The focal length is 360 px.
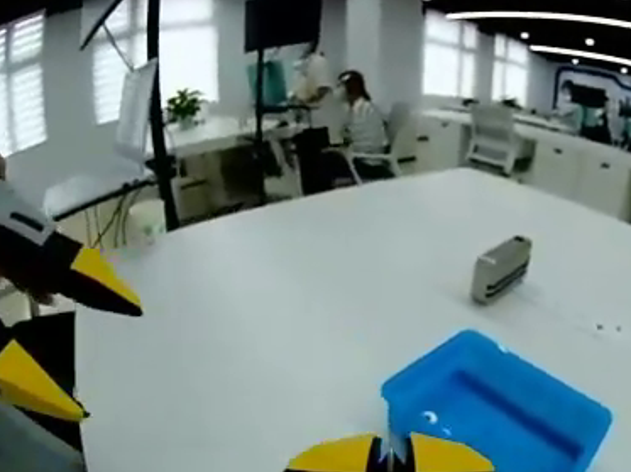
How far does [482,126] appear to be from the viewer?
2723 mm

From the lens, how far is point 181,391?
12.99 inches

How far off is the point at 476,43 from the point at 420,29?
2126 millimetres

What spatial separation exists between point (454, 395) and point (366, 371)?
0.305ft

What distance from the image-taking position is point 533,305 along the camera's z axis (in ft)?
1.37

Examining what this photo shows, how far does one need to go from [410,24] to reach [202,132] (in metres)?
3.03

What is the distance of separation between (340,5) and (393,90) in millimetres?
1681

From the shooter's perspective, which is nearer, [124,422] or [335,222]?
[124,422]

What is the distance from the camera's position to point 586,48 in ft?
13.80

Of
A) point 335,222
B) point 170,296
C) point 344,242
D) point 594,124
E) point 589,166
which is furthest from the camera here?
point 594,124

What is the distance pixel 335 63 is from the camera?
4.68 m

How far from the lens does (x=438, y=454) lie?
0.08 metres

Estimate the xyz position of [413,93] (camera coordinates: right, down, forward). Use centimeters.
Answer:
(121.0, -188.8, 431.0)

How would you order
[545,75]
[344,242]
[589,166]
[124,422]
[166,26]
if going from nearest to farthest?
1. [124,422]
2. [344,242]
3. [589,166]
4. [166,26]
5. [545,75]

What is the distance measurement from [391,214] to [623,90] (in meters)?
6.34

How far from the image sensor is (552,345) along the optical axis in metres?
0.34

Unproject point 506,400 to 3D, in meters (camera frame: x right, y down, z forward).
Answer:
(0.175, 0.156, 0.277)

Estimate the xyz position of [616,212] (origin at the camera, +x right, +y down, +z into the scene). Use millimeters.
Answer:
(2058, -212, 1835)

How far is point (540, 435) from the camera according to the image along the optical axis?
235mm

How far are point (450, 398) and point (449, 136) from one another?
10.552 feet

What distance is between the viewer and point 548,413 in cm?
23.9

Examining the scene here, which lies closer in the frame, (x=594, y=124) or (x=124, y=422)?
(x=124, y=422)
